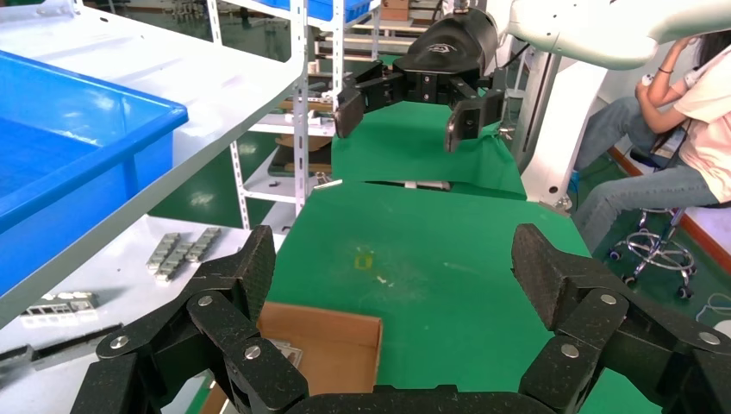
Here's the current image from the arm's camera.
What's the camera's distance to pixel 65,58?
~53.1 cm.
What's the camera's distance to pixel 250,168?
~259.1 cm.
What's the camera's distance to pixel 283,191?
~173.3 cm.
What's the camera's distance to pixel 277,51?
~420.5 cm.
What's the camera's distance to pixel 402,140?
~133.8 cm.
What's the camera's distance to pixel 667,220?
~232.9 cm.
